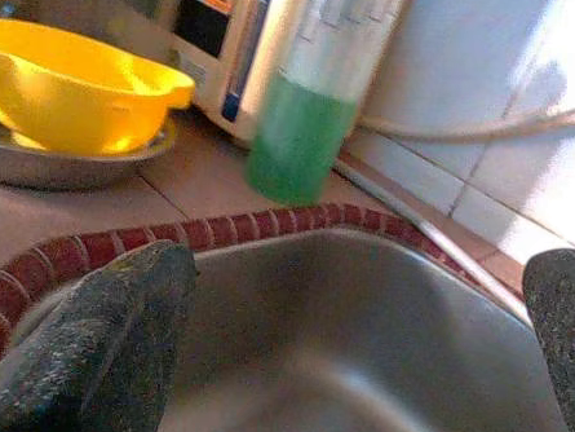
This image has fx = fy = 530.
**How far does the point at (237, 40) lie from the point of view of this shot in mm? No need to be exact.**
Close to 387 millimeters.

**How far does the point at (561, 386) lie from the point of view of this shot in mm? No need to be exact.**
Close to 84 millimeters.

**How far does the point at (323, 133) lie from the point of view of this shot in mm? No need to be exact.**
Close to 357 millimeters.

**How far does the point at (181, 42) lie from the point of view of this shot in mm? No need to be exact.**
Close to 426 millimeters.

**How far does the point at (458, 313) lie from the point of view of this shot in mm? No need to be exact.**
Close to 392 millimeters.

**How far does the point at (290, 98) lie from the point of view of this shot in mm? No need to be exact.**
Close to 351 millimeters.

